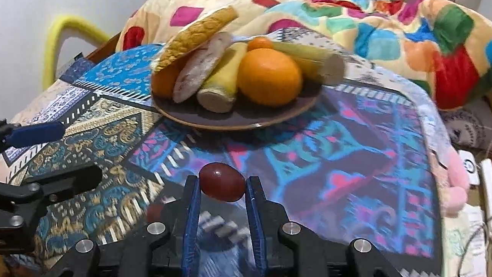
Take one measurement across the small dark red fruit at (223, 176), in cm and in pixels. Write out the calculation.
Real size ≈ 1.9 cm
Edges: (216, 199), (227, 164)
Size in the image = √((227 - 216)² + (199 - 164)²) = 37 px
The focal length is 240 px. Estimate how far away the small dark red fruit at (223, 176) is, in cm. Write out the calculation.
Depth = focal length · real size / size in the image = 240 · 1.9 / 37 = 12.3 cm
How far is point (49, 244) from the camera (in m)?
0.137
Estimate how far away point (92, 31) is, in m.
1.194
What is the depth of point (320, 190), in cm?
16.3
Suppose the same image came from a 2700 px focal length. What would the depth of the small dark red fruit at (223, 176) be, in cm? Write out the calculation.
Depth = focal length · real size / size in the image = 2700 · 1.9 / 37 = 138.6 cm
